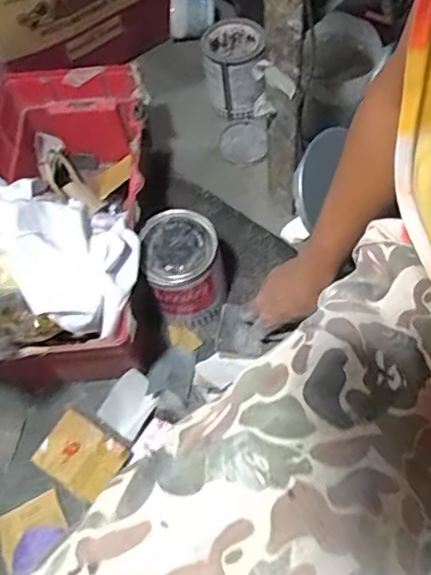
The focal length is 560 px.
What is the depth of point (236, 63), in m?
0.875
